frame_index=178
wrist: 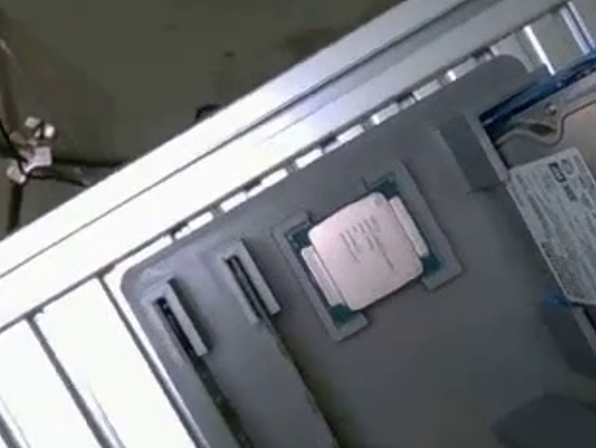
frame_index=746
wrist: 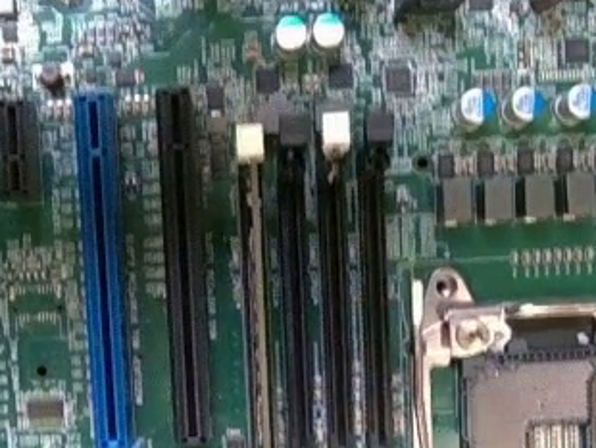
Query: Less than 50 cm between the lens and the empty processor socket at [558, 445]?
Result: yes
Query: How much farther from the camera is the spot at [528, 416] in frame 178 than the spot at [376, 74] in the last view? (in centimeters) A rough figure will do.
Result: 13 cm
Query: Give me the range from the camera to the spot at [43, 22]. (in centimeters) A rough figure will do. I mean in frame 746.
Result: 20 cm
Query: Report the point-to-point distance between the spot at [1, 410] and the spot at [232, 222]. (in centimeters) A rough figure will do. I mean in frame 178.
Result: 14 cm
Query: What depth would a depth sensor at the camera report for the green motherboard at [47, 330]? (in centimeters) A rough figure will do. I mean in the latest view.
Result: 19 cm
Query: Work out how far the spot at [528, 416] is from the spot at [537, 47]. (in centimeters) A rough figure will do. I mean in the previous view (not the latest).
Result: 17 cm
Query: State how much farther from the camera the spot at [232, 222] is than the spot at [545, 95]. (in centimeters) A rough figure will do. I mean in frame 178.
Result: 7 cm
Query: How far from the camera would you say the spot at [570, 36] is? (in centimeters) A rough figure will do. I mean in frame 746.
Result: 21 cm
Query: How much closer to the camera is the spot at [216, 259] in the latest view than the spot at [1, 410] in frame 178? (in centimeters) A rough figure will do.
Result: 14 cm
